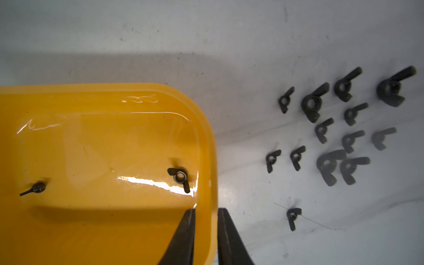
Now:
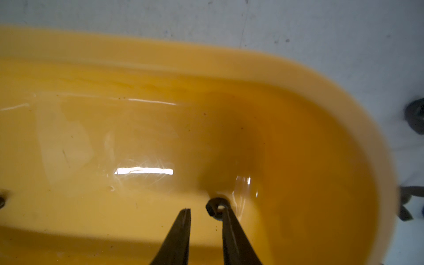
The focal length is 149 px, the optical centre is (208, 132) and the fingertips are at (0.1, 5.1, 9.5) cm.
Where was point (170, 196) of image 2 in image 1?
[148, 172]
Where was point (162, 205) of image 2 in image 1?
[144, 179]
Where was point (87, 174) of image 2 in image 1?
[97, 162]
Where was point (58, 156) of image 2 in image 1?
[80, 152]
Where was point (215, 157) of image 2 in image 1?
[172, 142]
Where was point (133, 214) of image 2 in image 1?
[126, 188]
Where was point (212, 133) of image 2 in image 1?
[169, 127]
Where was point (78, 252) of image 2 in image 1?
[89, 222]
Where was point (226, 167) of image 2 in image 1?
[180, 148]
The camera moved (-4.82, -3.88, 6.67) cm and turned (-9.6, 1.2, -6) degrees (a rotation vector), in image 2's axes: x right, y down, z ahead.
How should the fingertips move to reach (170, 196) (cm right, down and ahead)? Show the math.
In image 1: (148, 172)
Lens distortion: small
Without the rotation = (148, 172) rotated by (9.6, -1.2, 6) degrees = (143, 140)
Disparity in y = 140 − 196 = -56 px
Pixels from centre = 140 − 132 = 8 px
Depth = (focal length × move down − pixels from centre × move ahead) ÷ disparity = (149 × (-3.88) − 8 × 6.67) ÷ (-56) = (-578.12 − 53.36) ÷ (-56) = -631.48 ÷ (-56) = 11.3 cm
Right of the camera ≈ -2.9 cm
Down from the camera ≈ 4.5 cm
Offset = (right, down, depth) − fingertips = (-2.9, 4.5, 11.3) − (0.1, 5.1, 9.5) = (-3.0, -0.6, 1.8) cm
If I closed now, would that point be between the fingertips? no
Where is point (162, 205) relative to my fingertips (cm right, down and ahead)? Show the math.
In image 1: (144, 179)
Lens distortion: small
Without the rotation = (144, 179) rotated by (9.6, -1.2, 6) degrees = (139, 146)
Disparity in y = 146 − 205 = -59 px
Pixels from centre = 146 − 132 = 14 px
Depth = (focal length × move down − pixels from centre × move ahead) ÷ disparity = (149 × (-3.88) − 14 × 6.67) ÷ (-59) = (-578.12 − 93.38) ÷ (-59) = -671.5 ÷ (-59) = 11.4 cm
Right of the camera ≈ -3.5 cm
Down from the camera ≈ 5.2 cm
Offset = (right, down, depth) − fingertips = (-3.5, 5.2, 11.4) − (0.1, 5.1, 9.5) = (-3.6, 0.1, 1.9) cm
If I closed now, would that point be between the fingertips? no
